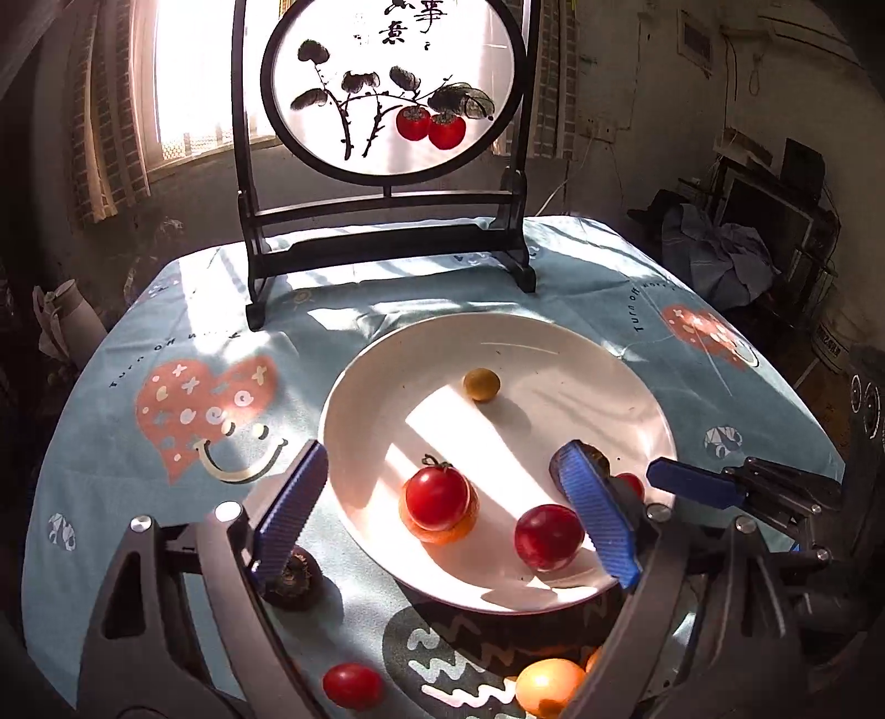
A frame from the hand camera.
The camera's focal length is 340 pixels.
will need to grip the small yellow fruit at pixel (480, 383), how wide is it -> About 2.7 centimeters.
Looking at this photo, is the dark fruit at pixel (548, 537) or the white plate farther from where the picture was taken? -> The white plate is deeper.
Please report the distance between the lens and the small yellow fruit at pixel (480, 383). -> 26.4 centimeters.
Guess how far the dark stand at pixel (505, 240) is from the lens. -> 45.3 centimeters, roughly.
